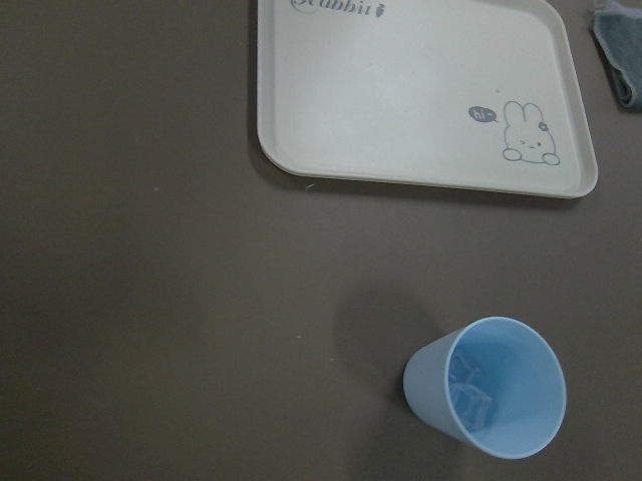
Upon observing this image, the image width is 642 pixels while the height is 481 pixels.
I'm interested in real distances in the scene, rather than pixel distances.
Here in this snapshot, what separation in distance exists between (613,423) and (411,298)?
19.1 centimetres

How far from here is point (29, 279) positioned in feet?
0.958

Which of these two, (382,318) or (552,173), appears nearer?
(382,318)

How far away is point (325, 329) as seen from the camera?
0.331 m

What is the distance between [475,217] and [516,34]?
0.208 meters

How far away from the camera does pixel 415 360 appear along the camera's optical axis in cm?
32.0

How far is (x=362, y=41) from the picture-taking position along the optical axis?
0.410m

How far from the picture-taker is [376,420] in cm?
32.1

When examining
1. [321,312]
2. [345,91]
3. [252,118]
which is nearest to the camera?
[321,312]

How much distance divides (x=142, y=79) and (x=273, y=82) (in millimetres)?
99

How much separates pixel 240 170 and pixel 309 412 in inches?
7.05

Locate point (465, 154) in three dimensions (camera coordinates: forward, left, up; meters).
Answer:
(0.402, -0.124, 0.076)

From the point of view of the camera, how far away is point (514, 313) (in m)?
0.372

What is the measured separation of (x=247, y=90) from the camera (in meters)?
0.369

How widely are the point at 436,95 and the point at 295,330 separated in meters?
0.243

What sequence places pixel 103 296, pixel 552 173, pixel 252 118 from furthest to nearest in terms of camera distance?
1. pixel 552 173
2. pixel 252 118
3. pixel 103 296

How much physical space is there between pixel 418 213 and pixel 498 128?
121mm

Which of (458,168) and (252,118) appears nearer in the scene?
(252,118)

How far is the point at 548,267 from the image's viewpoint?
1.288 feet

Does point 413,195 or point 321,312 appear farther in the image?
point 413,195

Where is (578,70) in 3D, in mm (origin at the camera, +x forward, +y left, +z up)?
(471, -260, 175)

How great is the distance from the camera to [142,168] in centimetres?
33.0

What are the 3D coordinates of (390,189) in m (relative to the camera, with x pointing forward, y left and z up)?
(0.377, -0.056, 0.043)
